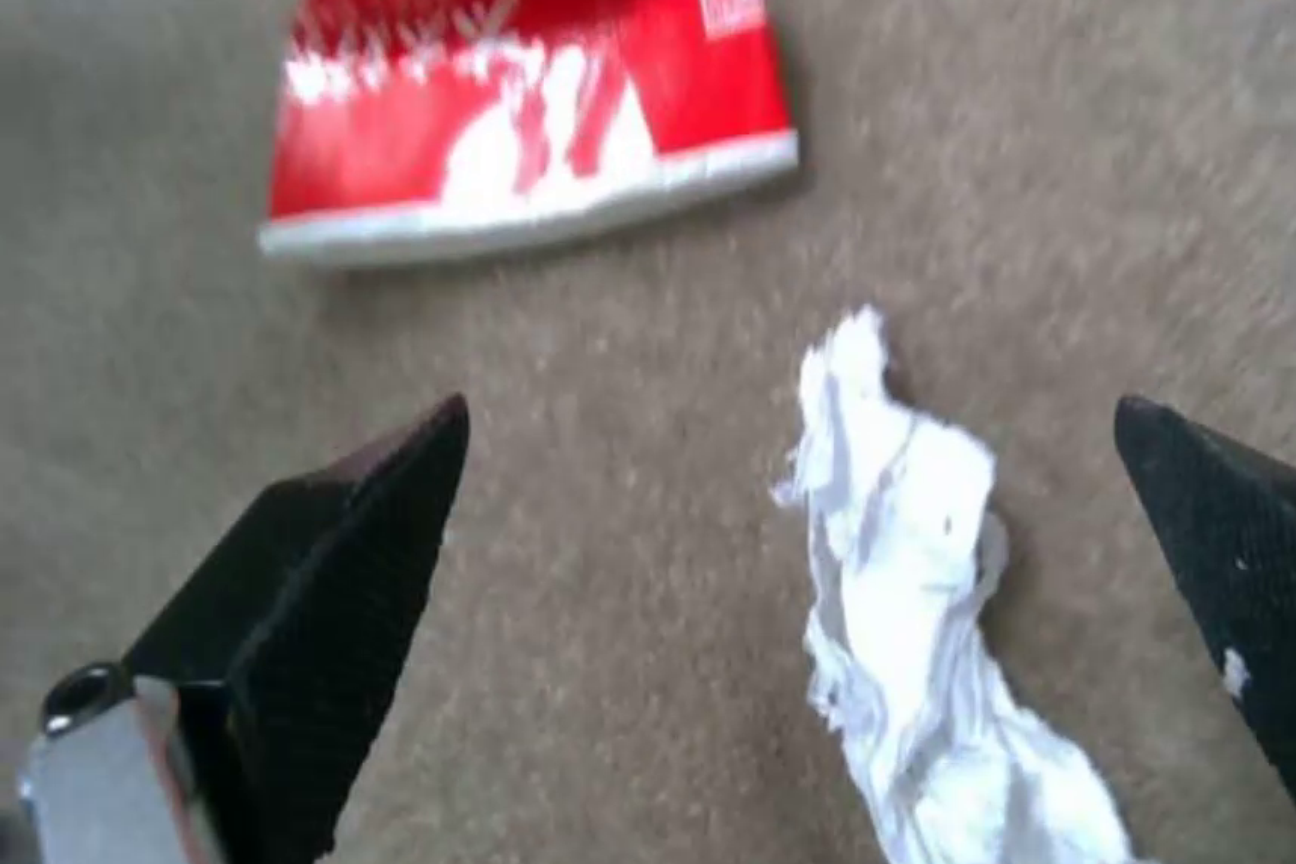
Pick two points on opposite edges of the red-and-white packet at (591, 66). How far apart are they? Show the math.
Actual size ≈ 16.1 cm
Opposite edges: (286, 66), (777, 66)
Size in the image = 777 - 286 = 491 px
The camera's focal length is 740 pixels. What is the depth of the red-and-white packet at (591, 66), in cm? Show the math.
Distance from the camera = focal length · actual size / size in the image = 740 · 16.1 / 491 = 24.3 cm
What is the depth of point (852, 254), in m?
0.236
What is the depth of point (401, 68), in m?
0.243
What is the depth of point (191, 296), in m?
0.276
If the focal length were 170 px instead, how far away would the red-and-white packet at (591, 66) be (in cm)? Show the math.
Distance from the camera = focal length · actual size / size in the image = 170 · 16.1 / 491 = 5.6 cm
